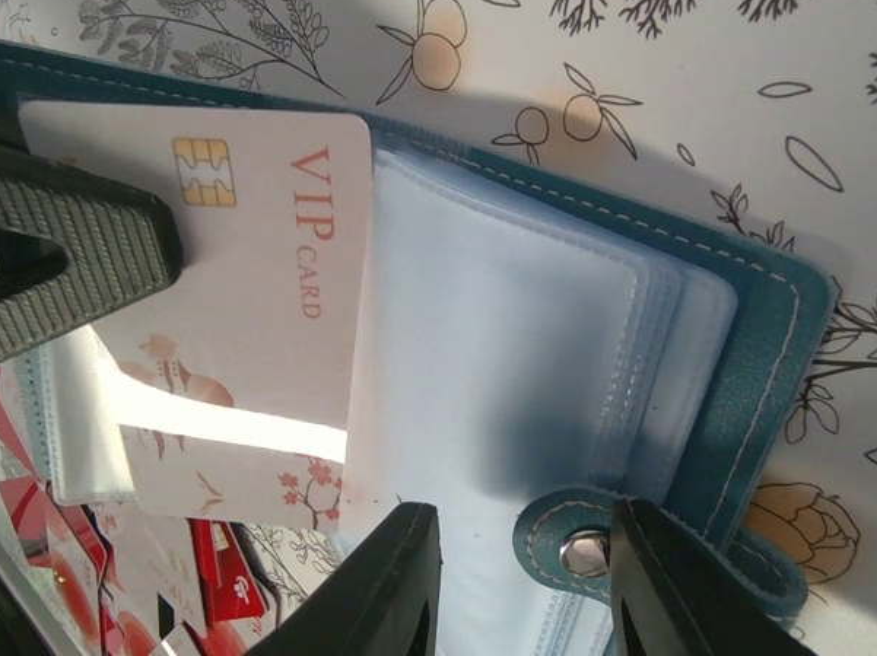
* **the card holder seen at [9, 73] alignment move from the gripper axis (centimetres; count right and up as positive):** [-9.4, 6.2]
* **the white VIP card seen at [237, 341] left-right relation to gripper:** left
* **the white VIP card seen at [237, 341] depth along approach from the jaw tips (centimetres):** 3.0
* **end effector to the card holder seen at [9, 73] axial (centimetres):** 4.4
